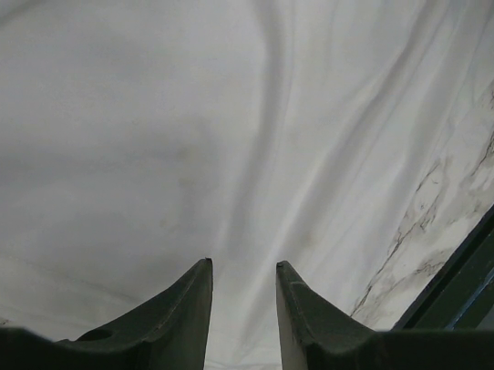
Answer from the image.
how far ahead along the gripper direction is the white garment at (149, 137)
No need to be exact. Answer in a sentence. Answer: In the gripper's forward direction, the gap from the tips to the white garment measures 0.04 metres.
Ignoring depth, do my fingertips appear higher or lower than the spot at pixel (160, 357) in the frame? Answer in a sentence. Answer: In the frame, the fingertips appear higher than the spot at pixel (160, 357).
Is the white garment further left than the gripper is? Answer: yes
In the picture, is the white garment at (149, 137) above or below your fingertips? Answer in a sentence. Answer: The white garment at (149, 137) appears above the fingertips in the picture.
